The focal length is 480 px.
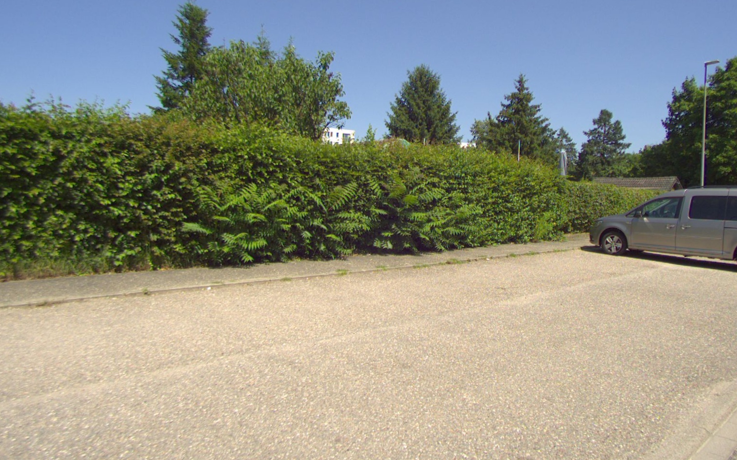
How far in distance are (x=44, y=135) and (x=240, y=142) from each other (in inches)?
112

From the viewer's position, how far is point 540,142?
41533mm

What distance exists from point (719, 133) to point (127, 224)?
46.4 m

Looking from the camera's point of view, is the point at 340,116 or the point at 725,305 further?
the point at 340,116

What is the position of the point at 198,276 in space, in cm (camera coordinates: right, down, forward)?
(-250, 66, 715)

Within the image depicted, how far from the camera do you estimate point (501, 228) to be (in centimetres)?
1340

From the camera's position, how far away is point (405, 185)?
1026 centimetres

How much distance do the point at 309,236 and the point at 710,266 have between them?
355 inches

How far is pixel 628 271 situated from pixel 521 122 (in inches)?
1386

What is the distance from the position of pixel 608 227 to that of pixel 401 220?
6095 millimetres

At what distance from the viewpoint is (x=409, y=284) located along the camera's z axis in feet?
24.4

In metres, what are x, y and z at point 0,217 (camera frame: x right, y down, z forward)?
(-4.98, -0.17, 6.63)

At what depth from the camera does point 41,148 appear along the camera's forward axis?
659cm

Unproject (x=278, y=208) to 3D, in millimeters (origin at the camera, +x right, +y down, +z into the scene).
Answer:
(-1607, -382, 8675)

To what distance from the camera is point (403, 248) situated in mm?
10730

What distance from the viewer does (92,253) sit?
7.25m

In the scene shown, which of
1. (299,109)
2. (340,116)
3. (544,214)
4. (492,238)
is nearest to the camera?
(340,116)

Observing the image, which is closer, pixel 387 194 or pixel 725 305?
pixel 725 305

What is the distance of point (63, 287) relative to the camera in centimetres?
616

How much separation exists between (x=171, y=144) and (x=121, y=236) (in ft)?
5.08

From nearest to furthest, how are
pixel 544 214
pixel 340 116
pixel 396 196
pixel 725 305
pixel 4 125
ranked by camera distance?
pixel 4 125 < pixel 725 305 < pixel 396 196 < pixel 340 116 < pixel 544 214

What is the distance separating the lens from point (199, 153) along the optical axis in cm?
806

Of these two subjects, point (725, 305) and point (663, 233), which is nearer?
point (725, 305)
